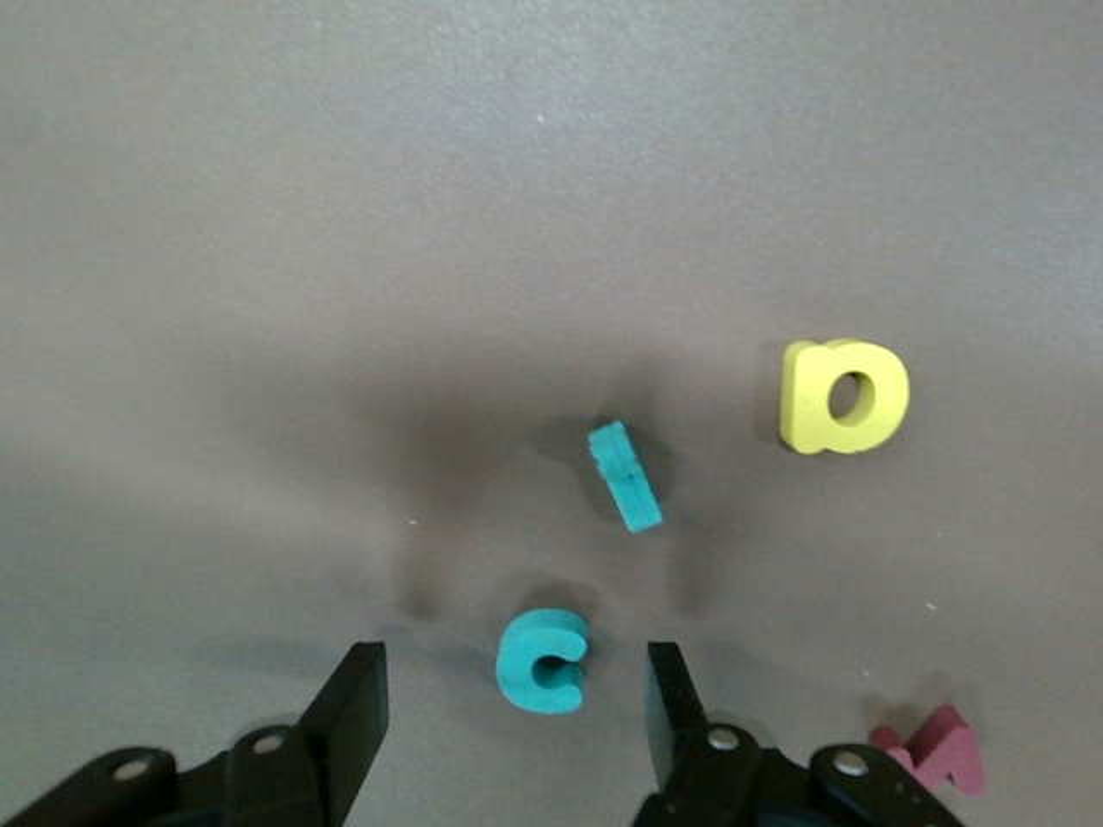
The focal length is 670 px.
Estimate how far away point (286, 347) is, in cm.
14.4
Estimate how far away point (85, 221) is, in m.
0.137
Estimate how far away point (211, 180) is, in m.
0.135
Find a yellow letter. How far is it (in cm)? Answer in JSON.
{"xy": [814, 366], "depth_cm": 13.9}
